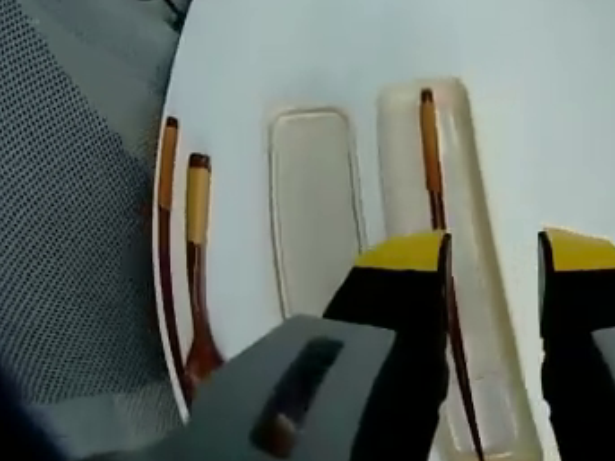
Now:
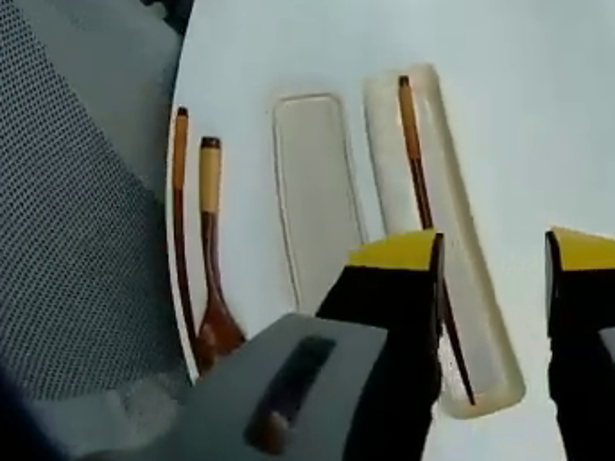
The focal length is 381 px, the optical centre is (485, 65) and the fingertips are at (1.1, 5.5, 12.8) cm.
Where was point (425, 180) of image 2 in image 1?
[445, 211]
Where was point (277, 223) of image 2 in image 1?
[270, 264]
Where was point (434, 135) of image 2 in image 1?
[459, 160]
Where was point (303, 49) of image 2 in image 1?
[311, 53]
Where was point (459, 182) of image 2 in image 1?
[485, 218]
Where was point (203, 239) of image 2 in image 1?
[189, 271]
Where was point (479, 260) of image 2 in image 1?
[500, 302]
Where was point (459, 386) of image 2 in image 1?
[468, 438]
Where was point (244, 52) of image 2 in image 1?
[244, 56]
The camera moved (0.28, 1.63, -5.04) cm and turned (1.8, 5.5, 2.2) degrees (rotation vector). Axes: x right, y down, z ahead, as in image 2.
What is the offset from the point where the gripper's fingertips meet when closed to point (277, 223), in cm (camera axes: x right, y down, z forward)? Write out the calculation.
Match in image 1: (270, 264)
Lens distortion: too large to triangulate
Depth ~ 20.3 cm
Right of the camera ~ -13.5 cm
Down from the camera ~ 10.2 cm
Offset = (right, down, depth) - fingertips = (-13.5, 10.2, 20.3) - (1.1, 5.5, 12.8) = (-14.6, 4.7, 7.5) cm
If I closed now, would that point be between the fingertips? no
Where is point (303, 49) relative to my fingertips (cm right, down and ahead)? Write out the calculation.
Match in image 1: (311, 53)
Lens distortion: too large to triangulate
Depth ~ 27.6 cm
Right of the camera ~ -14.4 cm
Down from the camera ~ -1.2 cm
Offset = (right, down, depth) - fingertips = (-14.4, -1.2, 27.6) - (1.1, 5.5, 12.8) = (-15.5, -6.7, 14.8) cm
If I closed now, would that point be between the fingertips? no
